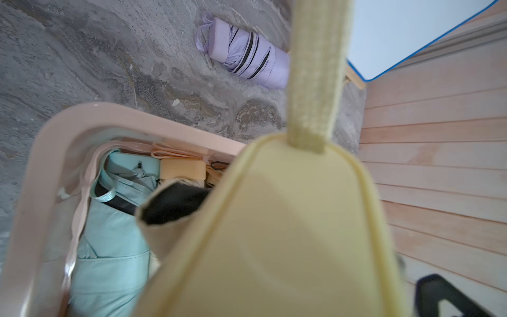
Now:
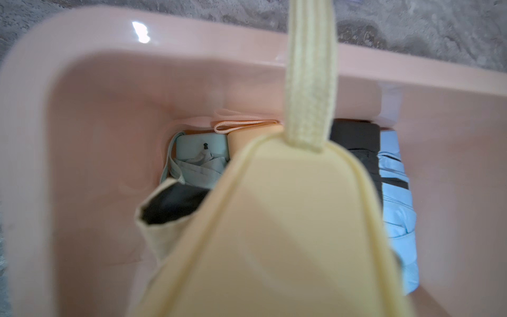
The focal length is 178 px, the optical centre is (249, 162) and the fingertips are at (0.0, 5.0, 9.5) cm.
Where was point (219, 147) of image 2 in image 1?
[151, 168]
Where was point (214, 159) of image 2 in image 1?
[145, 177]
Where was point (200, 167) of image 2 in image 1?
[132, 182]
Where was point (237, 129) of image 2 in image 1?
[170, 158]
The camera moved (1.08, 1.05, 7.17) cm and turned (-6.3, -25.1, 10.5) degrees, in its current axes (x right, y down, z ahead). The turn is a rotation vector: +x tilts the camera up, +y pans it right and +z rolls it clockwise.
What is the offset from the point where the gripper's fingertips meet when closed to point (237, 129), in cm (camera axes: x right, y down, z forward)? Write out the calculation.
Match in image 1: (170, 158)
Lens distortion: small, but non-square pixels can throw off triangulation
Estimated depth ~ 15.2 cm
Right of the camera ~ -1.0 cm
Down from the camera ~ -2.6 cm
From the fingertips = (right, down, depth) - fingertips = (-1.0, -2.6, 15.2) - (0.0, 5.0, 9.5) = (-1.0, -7.6, 5.7) cm
Between the fingers? no
